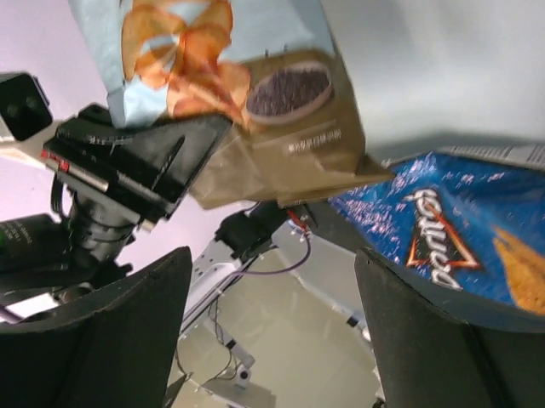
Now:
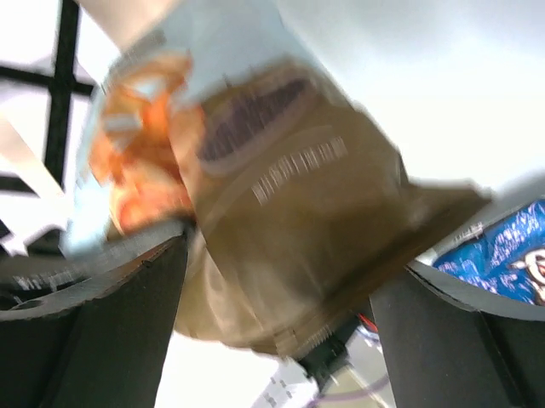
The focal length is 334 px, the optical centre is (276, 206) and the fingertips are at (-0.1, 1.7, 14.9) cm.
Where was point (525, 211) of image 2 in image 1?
[422, 158]
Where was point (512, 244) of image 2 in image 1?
[407, 181]
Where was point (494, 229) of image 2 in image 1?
[397, 167]
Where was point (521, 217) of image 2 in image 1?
[418, 162]
